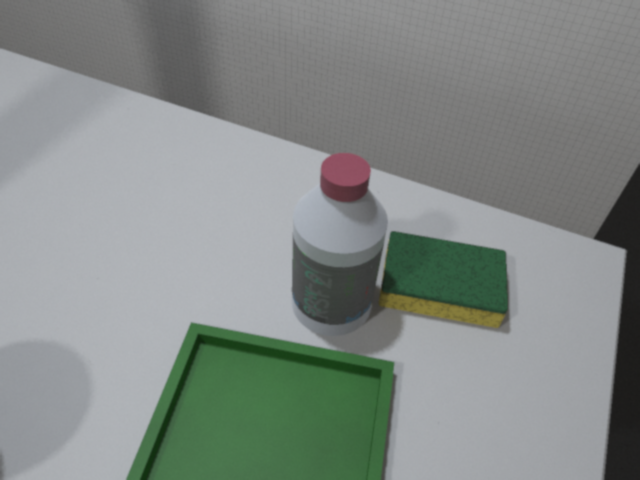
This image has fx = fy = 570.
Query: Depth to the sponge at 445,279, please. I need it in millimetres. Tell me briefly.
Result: 428mm or so.
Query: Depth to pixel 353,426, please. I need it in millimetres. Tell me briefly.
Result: 371mm or so.
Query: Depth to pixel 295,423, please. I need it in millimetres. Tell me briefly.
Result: 370mm or so.
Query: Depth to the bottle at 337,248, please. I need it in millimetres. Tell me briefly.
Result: 348mm or so.
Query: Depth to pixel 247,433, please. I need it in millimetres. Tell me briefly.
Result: 364mm or so.
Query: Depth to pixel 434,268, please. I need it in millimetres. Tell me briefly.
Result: 434mm or so.
